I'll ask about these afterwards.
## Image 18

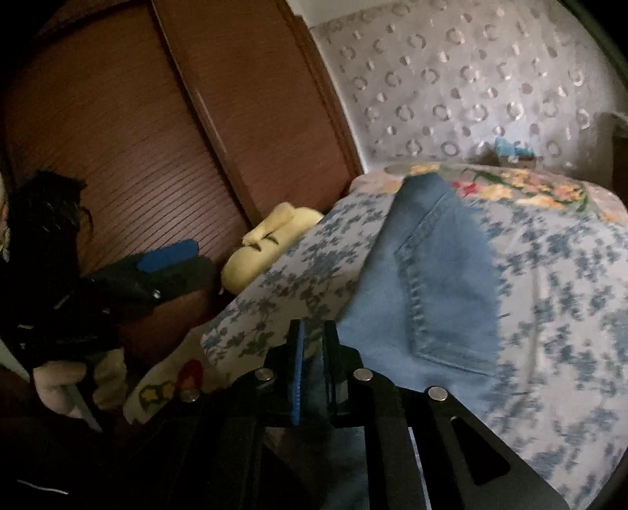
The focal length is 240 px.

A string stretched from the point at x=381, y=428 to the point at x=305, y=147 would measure 1.191 m.
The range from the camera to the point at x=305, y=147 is 1.062 m.
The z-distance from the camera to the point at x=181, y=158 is 0.664 m.
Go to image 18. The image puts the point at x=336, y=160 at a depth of 1.226 m.
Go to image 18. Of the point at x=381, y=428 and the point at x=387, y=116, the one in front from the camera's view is the point at x=381, y=428.
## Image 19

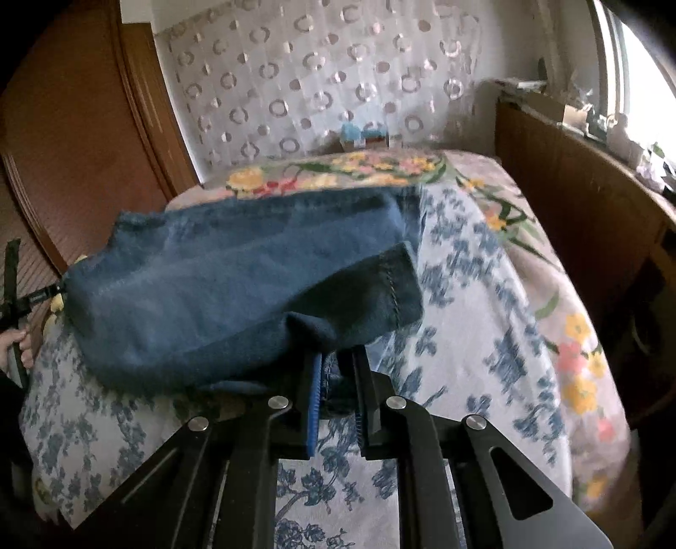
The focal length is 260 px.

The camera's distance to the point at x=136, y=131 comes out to 0.848 m.
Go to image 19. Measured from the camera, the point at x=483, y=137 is 1.462 m away.
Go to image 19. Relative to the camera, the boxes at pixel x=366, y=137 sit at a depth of 1.584 m.
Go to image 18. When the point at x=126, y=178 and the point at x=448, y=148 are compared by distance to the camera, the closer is the point at x=126, y=178.
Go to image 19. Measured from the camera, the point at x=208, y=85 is 1.441 m away.
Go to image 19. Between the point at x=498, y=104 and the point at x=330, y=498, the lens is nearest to the point at x=330, y=498.
